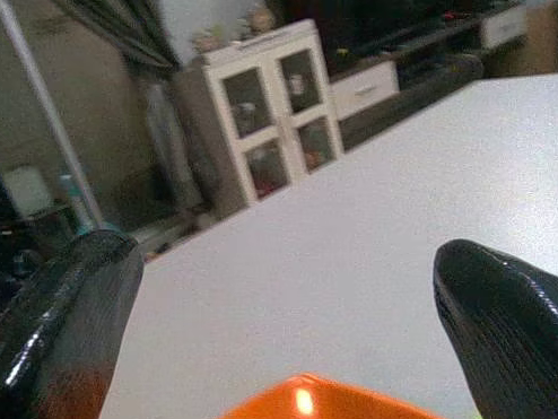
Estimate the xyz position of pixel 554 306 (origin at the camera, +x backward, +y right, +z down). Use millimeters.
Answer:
(-69, 40, 14)

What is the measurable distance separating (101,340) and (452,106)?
88.5cm

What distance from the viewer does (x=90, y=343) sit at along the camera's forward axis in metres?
0.073

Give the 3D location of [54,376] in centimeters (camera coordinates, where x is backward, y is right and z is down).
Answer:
(-6.2, -3.1, 2.3)

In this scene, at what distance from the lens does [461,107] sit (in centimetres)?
84.7

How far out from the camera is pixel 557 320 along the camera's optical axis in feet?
0.219

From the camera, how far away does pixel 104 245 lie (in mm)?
85

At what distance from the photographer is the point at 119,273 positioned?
0.086 metres

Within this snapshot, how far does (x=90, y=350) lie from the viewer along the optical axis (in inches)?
2.88

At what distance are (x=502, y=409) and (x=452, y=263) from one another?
0.028 m

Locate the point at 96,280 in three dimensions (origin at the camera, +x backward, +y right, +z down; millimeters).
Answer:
(-76, -31, 12)

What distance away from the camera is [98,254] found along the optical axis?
0.080 meters

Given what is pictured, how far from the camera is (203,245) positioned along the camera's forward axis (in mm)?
589

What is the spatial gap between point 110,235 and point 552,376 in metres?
0.077

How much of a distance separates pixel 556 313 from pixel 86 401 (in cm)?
7.3

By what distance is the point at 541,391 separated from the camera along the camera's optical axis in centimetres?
6.8
